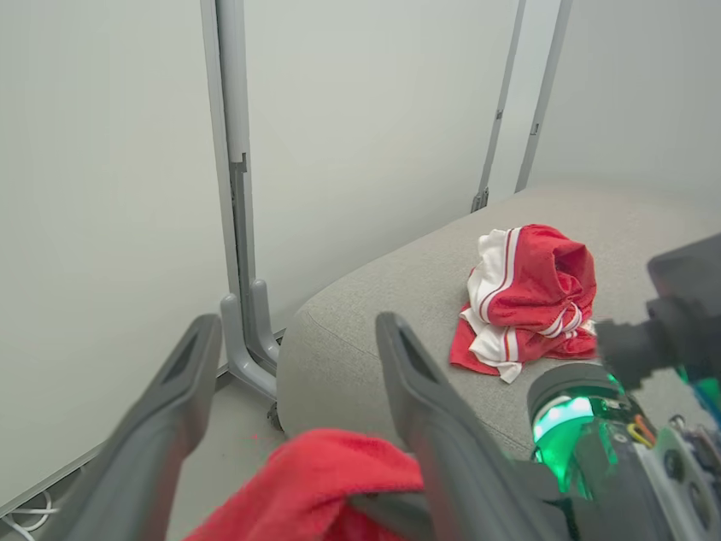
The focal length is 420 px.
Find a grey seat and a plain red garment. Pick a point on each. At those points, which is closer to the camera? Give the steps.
Grey seat: pixel (629, 223), depth ≈ 81.1 cm
Plain red garment: pixel (526, 314), depth ≈ 44.1 cm
Comparison: 44.1 < 81.1
Closer to the camera: plain red garment
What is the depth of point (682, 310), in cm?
8.3
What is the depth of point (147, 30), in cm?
54.6
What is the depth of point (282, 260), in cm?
92.1
